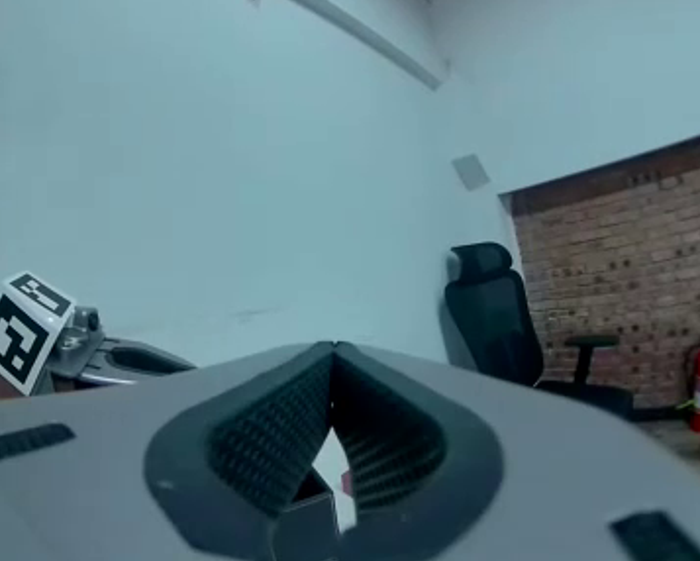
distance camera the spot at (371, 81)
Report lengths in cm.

108.9cm

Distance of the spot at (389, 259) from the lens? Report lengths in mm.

1047mm

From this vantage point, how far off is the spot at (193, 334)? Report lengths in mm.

570mm

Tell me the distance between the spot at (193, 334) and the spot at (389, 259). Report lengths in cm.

68.4cm

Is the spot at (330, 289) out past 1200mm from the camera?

no

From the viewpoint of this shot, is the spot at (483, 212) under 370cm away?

yes

